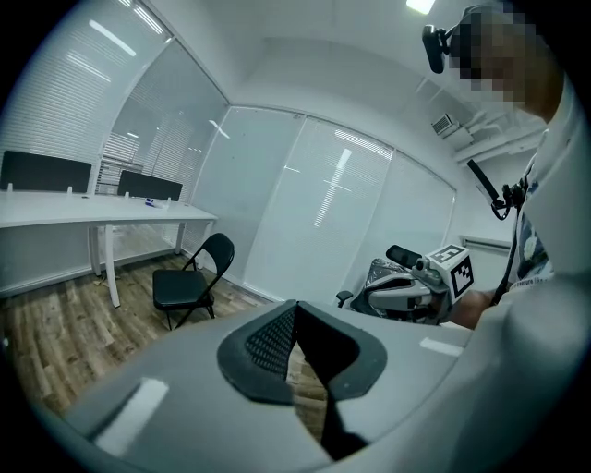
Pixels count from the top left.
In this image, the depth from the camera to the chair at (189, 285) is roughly 83.4 centimetres.
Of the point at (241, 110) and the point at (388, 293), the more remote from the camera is the point at (241, 110).
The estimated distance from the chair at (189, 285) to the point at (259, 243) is 91.4 centimetres.
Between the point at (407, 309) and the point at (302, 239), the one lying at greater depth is the point at (302, 239).
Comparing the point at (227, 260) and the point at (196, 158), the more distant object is the point at (196, 158).
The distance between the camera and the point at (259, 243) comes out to 164.6 centimetres.
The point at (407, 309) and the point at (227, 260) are 87.6 centimetres apart.
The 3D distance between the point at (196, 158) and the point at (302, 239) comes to 181.2 centimetres.
